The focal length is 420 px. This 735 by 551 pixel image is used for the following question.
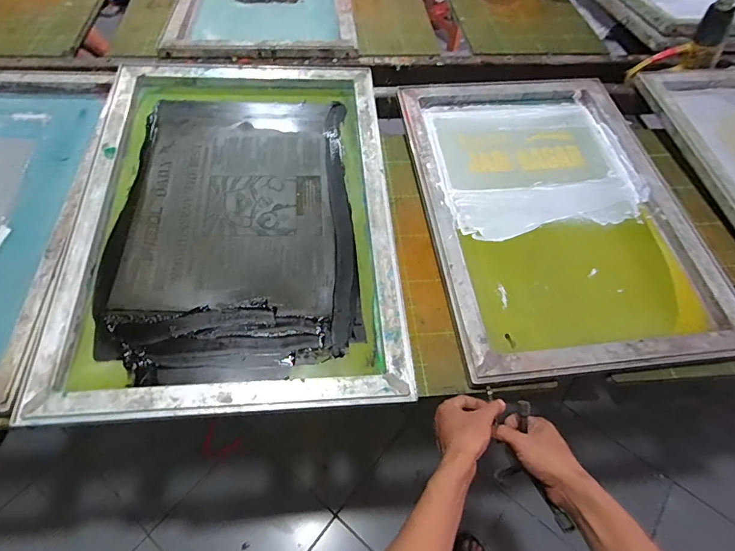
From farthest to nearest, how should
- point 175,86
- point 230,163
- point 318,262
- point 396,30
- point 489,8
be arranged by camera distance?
point 489,8, point 396,30, point 175,86, point 230,163, point 318,262

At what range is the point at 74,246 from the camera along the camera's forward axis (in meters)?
0.678

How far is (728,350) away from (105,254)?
3.366ft

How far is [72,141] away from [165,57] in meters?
0.355

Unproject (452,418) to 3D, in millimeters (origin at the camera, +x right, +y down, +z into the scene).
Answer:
(116, 195, 578)

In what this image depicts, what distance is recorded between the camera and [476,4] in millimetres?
1477

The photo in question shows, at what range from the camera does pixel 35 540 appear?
1.319 meters

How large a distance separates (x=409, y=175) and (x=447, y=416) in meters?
0.523

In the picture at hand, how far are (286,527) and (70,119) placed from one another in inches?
50.74

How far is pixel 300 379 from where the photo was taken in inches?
23.69

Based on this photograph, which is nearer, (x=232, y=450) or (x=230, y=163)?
(x=230, y=163)

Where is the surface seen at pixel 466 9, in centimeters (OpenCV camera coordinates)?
(34.7, -93.8, 150.3)

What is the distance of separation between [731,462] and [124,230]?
2.221 meters

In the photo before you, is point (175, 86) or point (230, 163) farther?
point (175, 86)

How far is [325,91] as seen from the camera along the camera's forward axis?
3.137ft

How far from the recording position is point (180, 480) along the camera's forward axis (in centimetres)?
137.0

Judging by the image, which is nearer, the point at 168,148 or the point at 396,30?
the point at 168,148

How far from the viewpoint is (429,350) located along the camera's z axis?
2.224 feet

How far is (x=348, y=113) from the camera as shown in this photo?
0.948 metres

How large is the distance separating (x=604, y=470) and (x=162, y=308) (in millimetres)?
1605

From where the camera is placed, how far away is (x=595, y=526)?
483 mm

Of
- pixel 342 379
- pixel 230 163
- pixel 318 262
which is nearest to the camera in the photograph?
pixel 342 379

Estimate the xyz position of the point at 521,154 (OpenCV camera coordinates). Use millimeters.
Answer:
(339, -267, 940)
